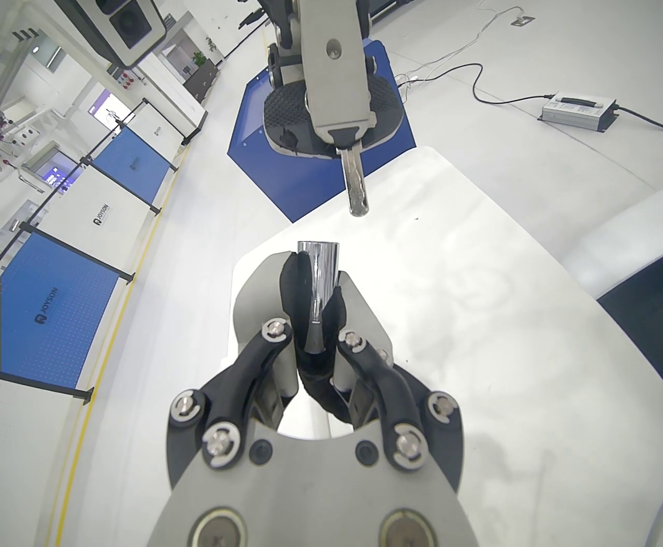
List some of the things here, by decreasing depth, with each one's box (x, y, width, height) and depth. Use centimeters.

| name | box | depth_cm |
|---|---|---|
| white barrier panel | [128, 104, 55, 59] | 464.1 |
| blue barrier panel | [92, 127, 78, 76] | 392.9 |
| white barrier panel | [38, 167, 112, 102] | 308.1 |
| blue barrier panel | [227, 41, 188, 181] | 68.0 |

